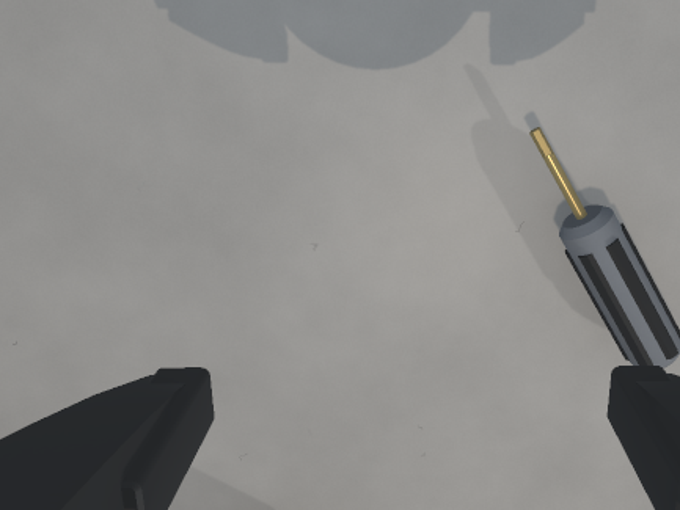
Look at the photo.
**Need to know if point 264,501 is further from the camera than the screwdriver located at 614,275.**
yes

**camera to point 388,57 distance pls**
0.200 meters

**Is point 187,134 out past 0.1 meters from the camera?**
yes

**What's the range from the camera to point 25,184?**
0.236 meters

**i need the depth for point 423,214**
0.219 meters

